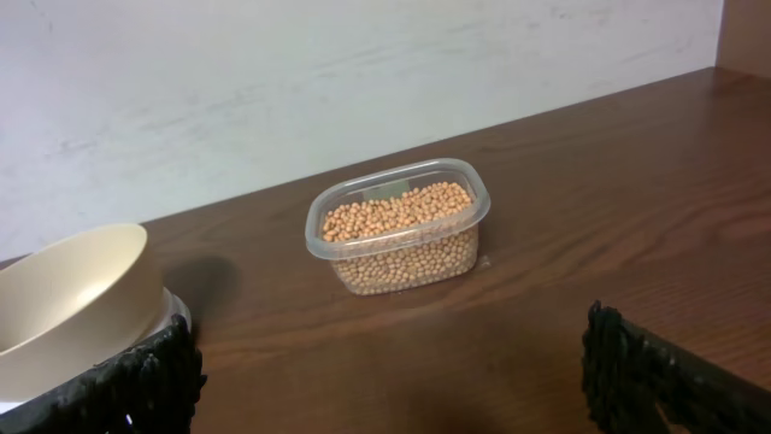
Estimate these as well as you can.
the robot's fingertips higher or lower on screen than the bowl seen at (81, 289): Lower.
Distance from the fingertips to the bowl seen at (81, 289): 42 centimetres.
